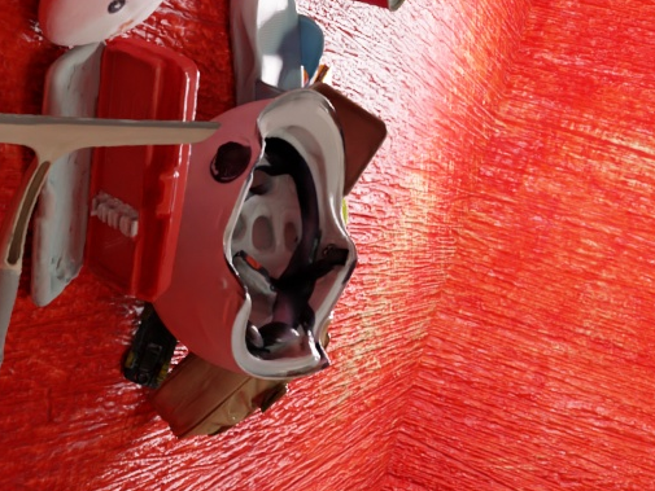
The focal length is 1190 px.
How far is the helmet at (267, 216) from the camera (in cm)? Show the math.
Edge pixels: (302, 87), (232, 371)
Real size ≈ 26.3 cm
Size in pixels = √((302 - 232)² + (371 - 87)²) = 292 px
Distance = focal length · real size / size in pixels = 1190 · 26.3 / 292 = 107.2 cm
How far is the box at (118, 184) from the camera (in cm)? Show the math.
Edge pixels: (145, 40), (121, 291)
Real size ≈ 18.3 cm
Size in pixels = √((145 - 121)² + (291 - 40)²) = 252 px
Distance = focal length · real size / size in pixels = 1190 · 18.3 / 252 = 86.4 cm
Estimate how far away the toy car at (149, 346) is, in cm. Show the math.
Edge pixels: (155, 309), (124, 378)
Real size ≈ 7.0 cm
Size in pixels = √((155 - 124)² + (378 - 309)²) = 76 px
Distance = focal length · real size / size in pixels = 1190 · 7.0 / 76 = 109.6 cm
